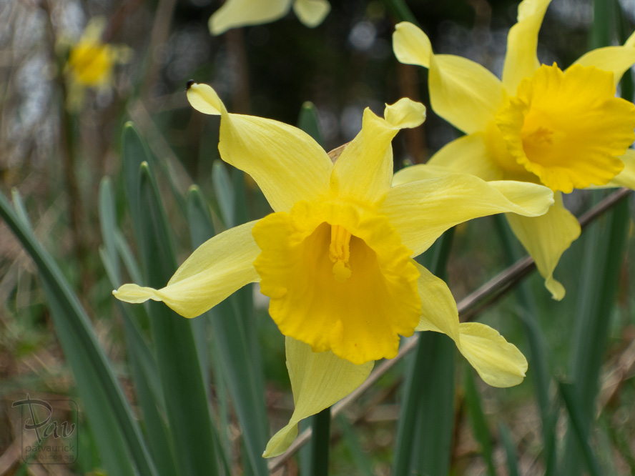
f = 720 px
how far away is the yellow petal at pixel column 455, row 205 from the camera in this shot
(Unit: cm) No need to be exact.
14

Estimate the camera's range to the dry brown twig at pixel column 471, row 302. (Unit: cm) No need to be exact.
19

